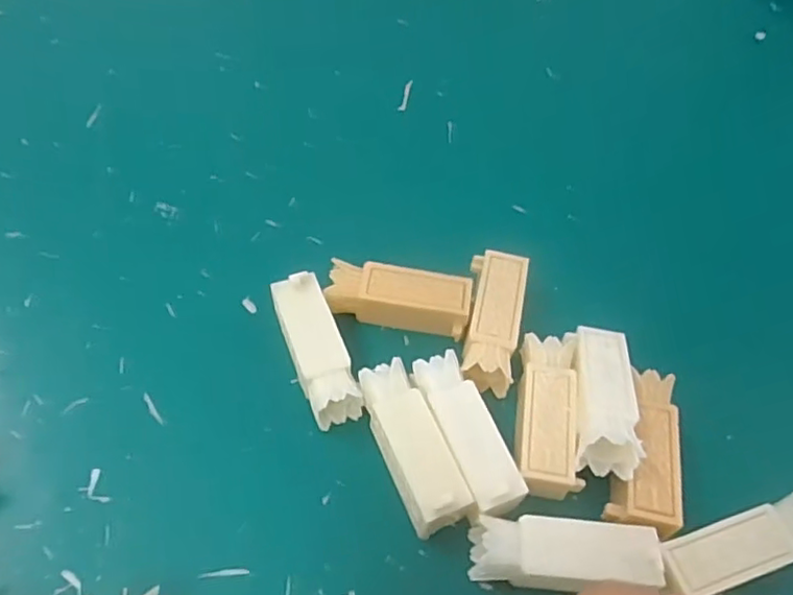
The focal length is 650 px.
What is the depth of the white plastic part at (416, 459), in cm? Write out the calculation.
Edge pixels: (376, 365), (448, 524)
Actual size ≈ 6.5 cm
Size in pixels = √((448 - 376)² + (524 - 365)²) = 175 px
Depth = focal length · actual size / size in pixels = 650 · 6.5 / 175 = 24.1 cm
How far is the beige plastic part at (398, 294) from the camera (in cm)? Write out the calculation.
Edge pixels: (325, 288), (470, 315)
Actual size ≈ 6.3 cm
Size in pixels = √((470 - 325)² + (315 - 288)²) = 147 px
Depth = focal length · actual size / size in pixels = 650 · 6.3 / 147 = 27.9 cm
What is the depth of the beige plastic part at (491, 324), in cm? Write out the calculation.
Edge pixels: (498, 251), (481, 392)
Actual size ≈ 6.1 cm
Size in pixels = √((498 - 481)² + (392 - 251)²) = 142 px
Depth = focal length · actual size / size in pixels = 650 · 6.1 / 142 = 27.9 cm
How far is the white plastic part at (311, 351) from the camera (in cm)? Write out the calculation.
Edge pixels: (292, 274), (342, 423)
Actual size ≈ 6.4 cm
Size in pixels = √((342 - 292)² + (423 - 274)²) = 157 px
Depth = focal length · actual size / size in pixels = 650 · 6.4 / 157 = 26.5 cm
